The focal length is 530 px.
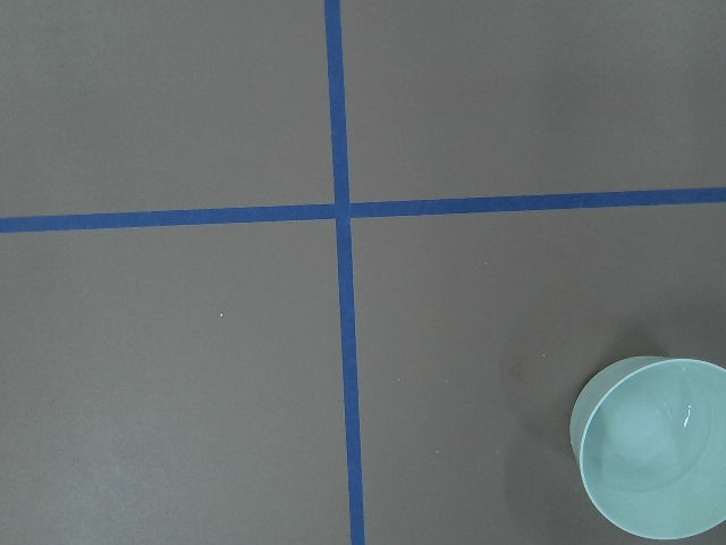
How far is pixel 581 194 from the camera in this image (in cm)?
35.7

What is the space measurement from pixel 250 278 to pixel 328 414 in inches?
4.37

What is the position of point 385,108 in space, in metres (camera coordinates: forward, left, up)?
(0.348, -0.015, 0.110)

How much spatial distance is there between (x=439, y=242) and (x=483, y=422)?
0.13 meters

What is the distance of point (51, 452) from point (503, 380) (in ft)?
1.07

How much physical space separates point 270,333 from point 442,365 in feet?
0.40

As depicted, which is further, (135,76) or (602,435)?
(602,435)

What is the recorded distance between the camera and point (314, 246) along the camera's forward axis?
359mm

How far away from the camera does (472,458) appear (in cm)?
38.0

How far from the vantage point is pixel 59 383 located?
0.37m

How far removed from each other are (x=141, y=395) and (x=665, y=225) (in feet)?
1.25

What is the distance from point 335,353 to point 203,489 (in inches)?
5.46

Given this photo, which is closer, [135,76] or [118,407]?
[135,76]

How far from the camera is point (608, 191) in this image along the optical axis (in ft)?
1.17

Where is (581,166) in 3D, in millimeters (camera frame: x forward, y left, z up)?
(354, -147, 73)

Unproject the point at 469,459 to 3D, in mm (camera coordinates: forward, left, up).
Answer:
(380, -76, -133)

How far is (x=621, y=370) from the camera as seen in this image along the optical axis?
1.172ft

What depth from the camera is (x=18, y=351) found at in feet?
1.20

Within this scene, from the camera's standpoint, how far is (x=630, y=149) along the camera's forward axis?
1.159 feet

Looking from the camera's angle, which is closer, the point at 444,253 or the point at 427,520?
the point at 444,253

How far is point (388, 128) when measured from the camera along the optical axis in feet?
1.15
